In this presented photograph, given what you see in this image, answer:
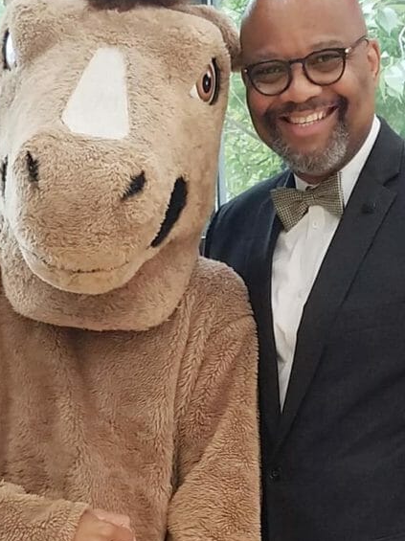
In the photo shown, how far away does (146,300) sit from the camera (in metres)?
1.27

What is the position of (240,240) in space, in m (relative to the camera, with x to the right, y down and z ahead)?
(0.07, -0.05, 1.67)

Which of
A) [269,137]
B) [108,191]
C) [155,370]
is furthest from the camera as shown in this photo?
[269,137]

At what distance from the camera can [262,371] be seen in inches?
57.6

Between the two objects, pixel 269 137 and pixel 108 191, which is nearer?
pixel 108 191

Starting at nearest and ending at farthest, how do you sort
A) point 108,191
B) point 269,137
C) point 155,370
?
point 108,191, point 155,370, point 269,137

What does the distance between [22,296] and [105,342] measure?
0.46 feet

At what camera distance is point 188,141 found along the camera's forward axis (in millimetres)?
1259

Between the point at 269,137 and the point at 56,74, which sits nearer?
the point at 56,74

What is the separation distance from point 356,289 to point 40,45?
0.60 meters

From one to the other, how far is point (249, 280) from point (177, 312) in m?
0.24

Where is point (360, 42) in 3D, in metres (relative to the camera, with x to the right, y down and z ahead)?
(0.26, -0.38, 1.51)

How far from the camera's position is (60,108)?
117cm

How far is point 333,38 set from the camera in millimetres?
1477

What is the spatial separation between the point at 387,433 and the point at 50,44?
769mm

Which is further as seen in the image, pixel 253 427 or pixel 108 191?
pixel 253 427

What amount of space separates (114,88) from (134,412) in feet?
1.51

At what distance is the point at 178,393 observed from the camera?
4.39 feet

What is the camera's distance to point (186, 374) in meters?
1.34

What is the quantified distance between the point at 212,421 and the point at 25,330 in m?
0.31

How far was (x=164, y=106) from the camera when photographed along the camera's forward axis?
1.23 m

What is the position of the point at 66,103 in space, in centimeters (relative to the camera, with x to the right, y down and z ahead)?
(-18, -22, 117)

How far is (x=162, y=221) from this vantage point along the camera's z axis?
119 centimetres
